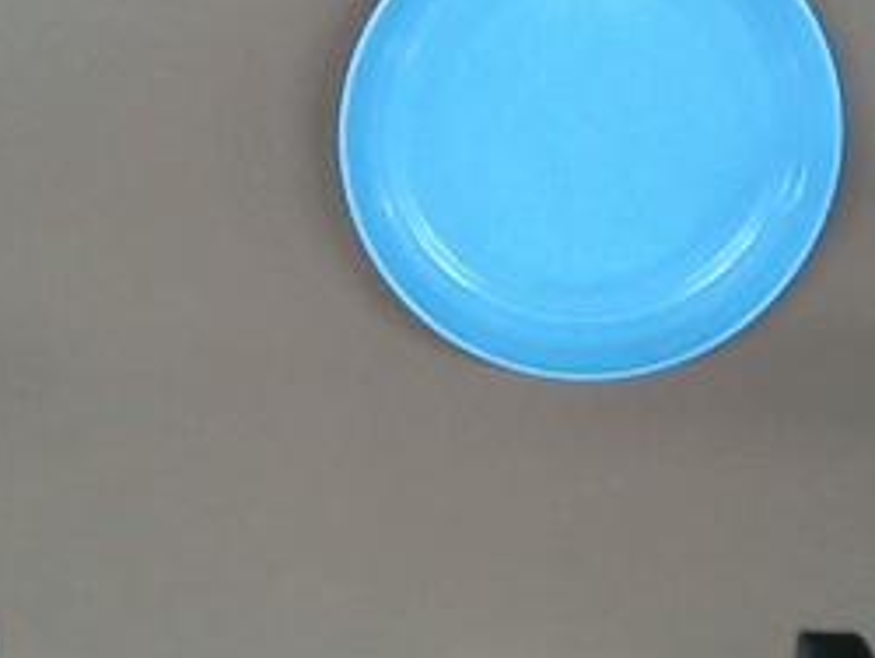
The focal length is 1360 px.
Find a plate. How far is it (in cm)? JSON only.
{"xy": [596, 82], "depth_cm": 54.1}
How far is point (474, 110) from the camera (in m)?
0.54
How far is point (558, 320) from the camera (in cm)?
55.6
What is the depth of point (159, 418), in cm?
57.9
